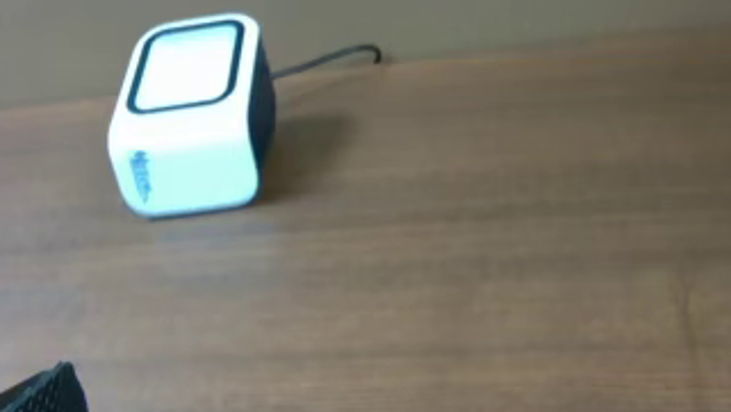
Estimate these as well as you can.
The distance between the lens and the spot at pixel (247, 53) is 0.49 metres.
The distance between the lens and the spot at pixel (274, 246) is 0.44 metres.
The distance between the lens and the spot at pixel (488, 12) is 0.59 metres.
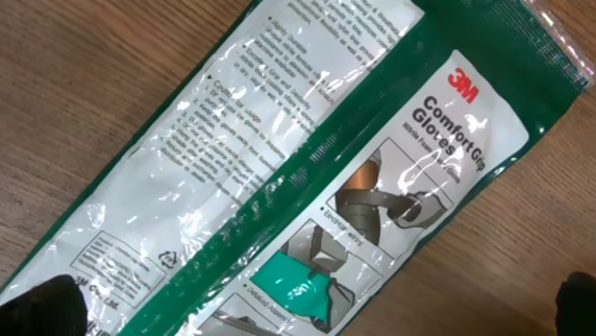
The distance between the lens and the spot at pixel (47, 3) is 0.18 metres.
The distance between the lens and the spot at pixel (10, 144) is 0.20 metres.
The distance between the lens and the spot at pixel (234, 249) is 0.20 metres.
